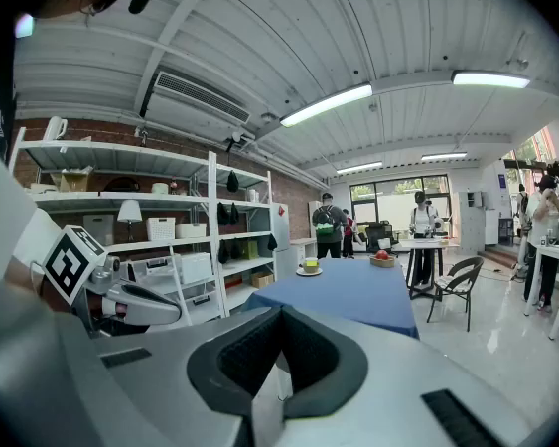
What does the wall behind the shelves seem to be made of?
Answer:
Reddish-brown brick
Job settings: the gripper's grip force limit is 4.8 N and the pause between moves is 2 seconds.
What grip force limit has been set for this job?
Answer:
The grip force limit is set to 4.8 N.
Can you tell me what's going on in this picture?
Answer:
A wide view from a gripper shows a bright workshop-like room with a covered table, a shelving unit full of household items along a wall, and several people in the background.
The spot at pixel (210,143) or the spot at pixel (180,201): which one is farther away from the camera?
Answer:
the spot at pixel (210,143)
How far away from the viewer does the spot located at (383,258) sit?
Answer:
0.83 m
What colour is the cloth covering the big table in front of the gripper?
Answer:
The cloth on the table is blue.
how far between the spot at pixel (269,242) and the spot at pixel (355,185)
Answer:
4.60 m
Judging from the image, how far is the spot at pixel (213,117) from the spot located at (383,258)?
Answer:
2.42 m
